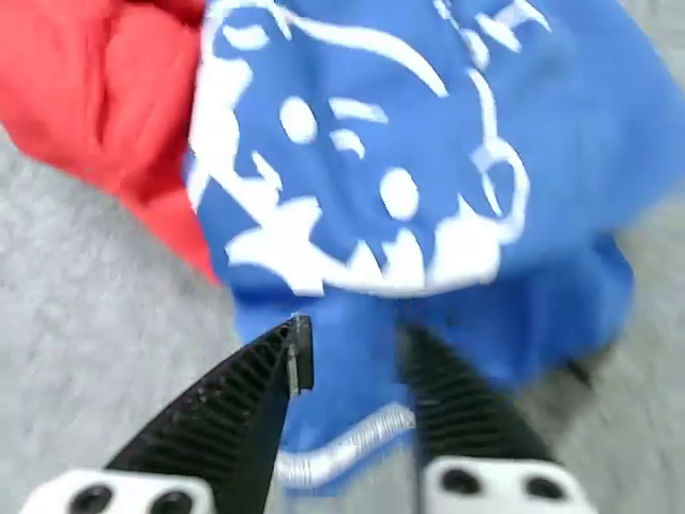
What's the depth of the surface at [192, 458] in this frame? 0.083 meters
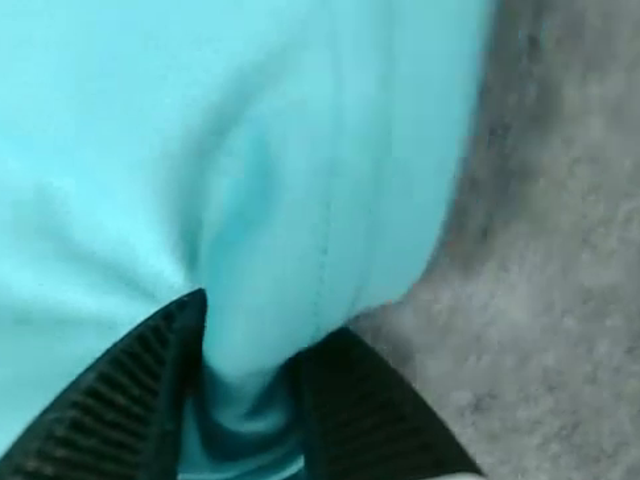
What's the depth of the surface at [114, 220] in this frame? 0.129 meters
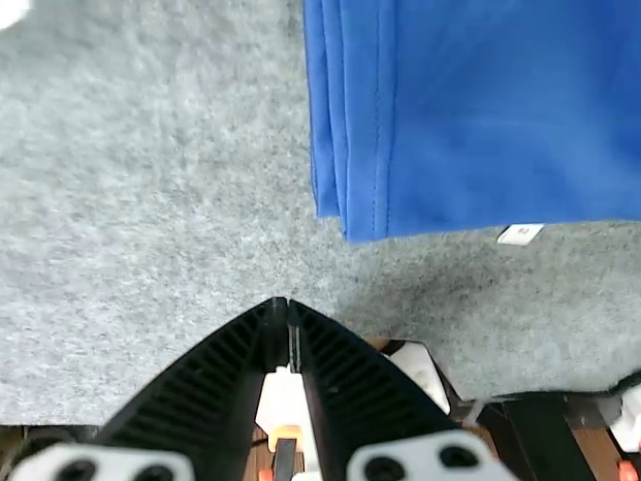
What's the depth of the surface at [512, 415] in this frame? 0.277 meters
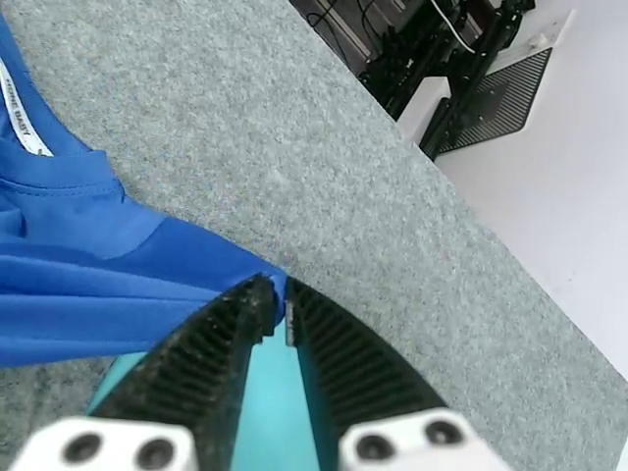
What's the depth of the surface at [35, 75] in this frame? 0.246 meters
